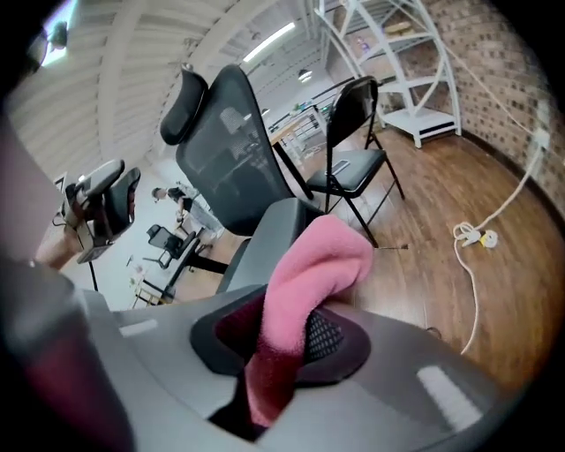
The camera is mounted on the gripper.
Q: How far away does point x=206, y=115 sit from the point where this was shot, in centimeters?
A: 32.6 cm.
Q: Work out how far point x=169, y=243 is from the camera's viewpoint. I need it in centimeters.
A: Somewhere near 203.4 cm.
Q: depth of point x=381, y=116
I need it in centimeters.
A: It's 134.4 cm away.
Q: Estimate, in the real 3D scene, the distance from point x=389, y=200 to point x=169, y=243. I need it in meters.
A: About 3.188 m, straight-line.
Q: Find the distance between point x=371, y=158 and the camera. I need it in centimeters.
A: 59.3 cm from the camera.
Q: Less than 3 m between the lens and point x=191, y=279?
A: yep
